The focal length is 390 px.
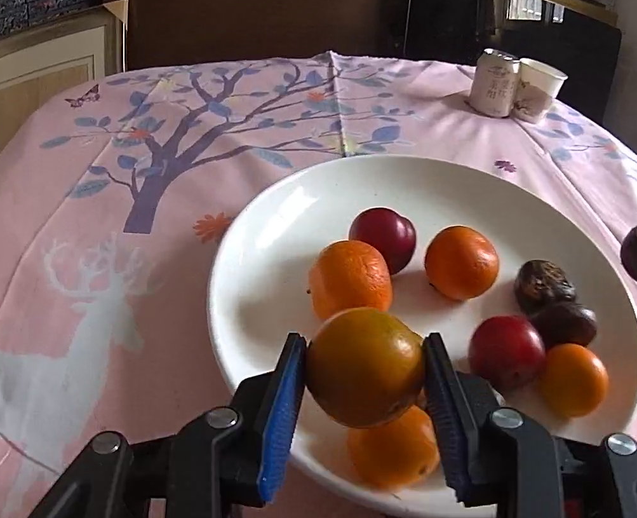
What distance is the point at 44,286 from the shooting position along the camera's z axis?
8.68 inches

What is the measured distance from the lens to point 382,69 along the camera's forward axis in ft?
1.893

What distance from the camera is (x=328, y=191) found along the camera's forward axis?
274 millimetres

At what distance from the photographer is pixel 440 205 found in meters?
0.290

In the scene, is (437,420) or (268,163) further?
(268,163)

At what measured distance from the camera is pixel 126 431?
16.5 cm

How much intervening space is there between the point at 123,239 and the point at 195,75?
0.361 m

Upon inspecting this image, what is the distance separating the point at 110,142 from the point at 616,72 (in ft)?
5.944

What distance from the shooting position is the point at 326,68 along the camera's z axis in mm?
549

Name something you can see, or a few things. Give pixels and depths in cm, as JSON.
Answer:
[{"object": "plate", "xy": [267, 238], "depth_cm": 23.7}]

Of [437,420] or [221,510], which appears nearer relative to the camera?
[221,510]

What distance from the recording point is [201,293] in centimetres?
23.3

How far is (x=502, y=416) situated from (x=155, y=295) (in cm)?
21.0

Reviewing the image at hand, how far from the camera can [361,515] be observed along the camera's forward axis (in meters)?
0.145

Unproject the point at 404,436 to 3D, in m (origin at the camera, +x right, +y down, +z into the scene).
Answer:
(0.030, 0.066, 0.132)

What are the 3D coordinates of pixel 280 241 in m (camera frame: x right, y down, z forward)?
(-0.024, -0.011, 0.243)

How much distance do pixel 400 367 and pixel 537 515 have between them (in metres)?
0.061

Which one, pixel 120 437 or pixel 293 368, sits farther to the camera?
pixel 293 368
